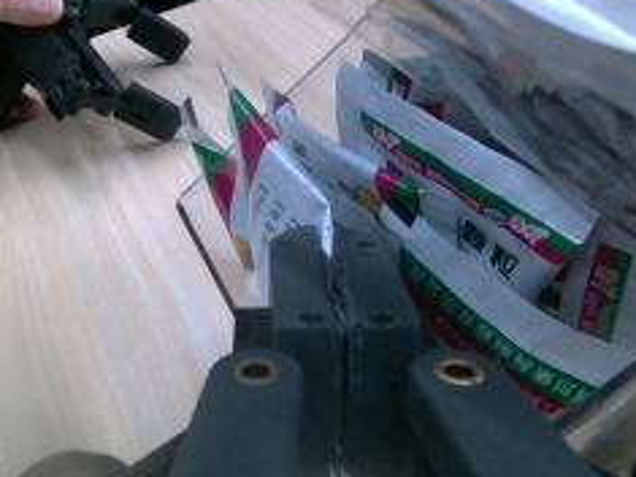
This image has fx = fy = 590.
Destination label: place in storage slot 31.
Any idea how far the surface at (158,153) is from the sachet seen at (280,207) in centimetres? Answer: 23.2
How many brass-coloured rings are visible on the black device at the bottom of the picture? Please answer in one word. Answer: Two
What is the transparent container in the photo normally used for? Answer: It is normally used for holding and storing items.
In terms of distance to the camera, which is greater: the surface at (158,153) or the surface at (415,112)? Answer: surface at (158,153)
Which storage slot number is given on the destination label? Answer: The label gives storage slot 31.
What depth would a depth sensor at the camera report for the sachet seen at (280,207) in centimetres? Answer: 13.1
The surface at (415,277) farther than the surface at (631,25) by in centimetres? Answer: 7.8
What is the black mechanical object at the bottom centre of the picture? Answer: A gripper
